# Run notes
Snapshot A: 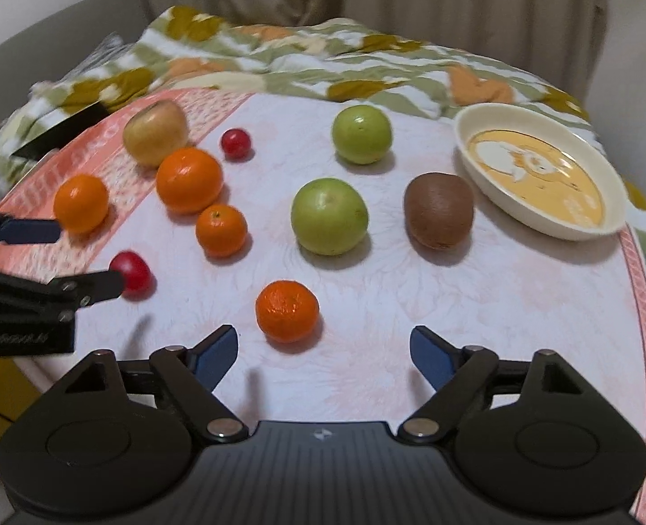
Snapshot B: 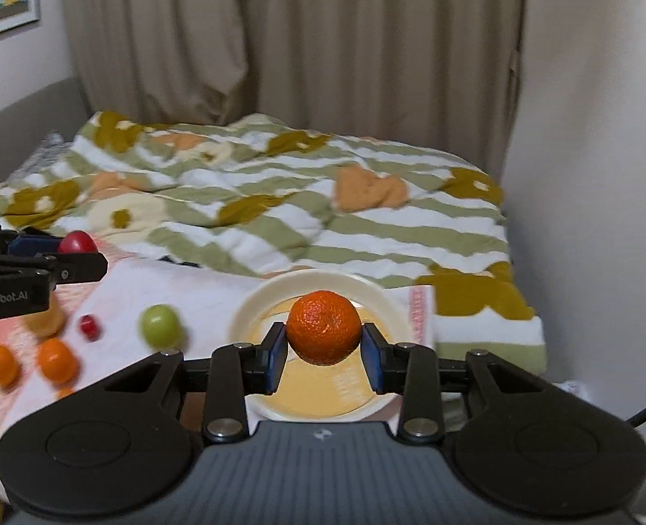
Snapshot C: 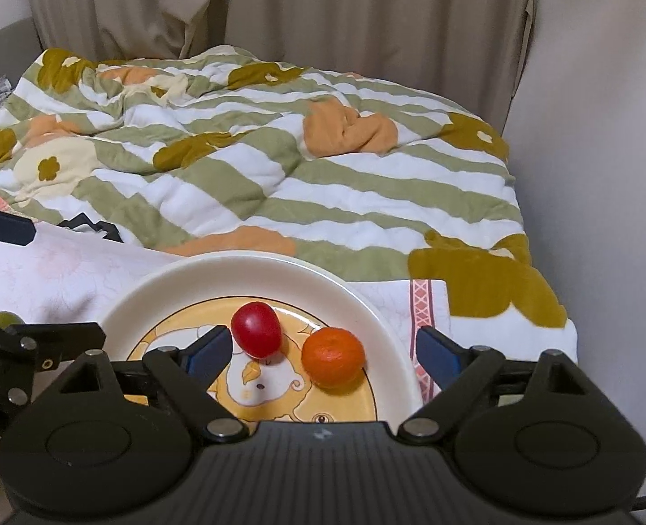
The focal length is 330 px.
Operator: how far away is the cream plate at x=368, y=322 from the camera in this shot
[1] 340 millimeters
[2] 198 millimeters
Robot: 2
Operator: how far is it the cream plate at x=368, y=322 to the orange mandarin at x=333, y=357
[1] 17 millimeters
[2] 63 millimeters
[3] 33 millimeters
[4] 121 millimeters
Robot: 3
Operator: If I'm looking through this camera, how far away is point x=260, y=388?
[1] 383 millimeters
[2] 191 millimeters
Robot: 2
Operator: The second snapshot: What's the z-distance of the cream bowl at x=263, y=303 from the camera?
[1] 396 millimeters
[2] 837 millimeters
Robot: 1
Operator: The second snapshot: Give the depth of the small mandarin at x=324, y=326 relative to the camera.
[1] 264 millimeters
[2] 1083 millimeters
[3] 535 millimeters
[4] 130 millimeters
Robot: 4
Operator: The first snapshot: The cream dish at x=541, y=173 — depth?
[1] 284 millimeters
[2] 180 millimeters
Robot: 1
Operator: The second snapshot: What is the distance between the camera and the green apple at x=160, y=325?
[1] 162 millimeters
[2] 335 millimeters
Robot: 2
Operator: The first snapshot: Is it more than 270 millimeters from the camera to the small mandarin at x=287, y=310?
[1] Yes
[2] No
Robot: 2
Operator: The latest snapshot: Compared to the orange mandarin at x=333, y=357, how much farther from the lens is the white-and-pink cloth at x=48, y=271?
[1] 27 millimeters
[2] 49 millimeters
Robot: 2
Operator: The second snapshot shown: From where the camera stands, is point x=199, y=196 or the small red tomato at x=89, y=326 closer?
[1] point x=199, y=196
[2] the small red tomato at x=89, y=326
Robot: 2
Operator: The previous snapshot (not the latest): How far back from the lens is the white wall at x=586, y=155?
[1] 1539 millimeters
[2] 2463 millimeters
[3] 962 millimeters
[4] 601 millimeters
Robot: 4
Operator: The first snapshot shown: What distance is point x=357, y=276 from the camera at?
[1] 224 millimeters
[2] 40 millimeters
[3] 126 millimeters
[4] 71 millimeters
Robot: 1
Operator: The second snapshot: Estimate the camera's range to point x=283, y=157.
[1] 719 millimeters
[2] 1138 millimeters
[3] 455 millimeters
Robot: 2
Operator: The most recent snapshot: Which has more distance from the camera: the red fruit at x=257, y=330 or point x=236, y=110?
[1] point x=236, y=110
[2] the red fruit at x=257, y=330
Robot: 1
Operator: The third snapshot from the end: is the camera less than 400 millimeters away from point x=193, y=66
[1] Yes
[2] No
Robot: 2
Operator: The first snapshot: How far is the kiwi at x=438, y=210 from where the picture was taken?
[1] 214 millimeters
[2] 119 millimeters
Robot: 1
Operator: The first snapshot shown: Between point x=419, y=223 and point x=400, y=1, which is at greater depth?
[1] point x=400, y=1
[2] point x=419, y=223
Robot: 1
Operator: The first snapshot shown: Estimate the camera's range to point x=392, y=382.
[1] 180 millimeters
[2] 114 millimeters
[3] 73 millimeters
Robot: 1
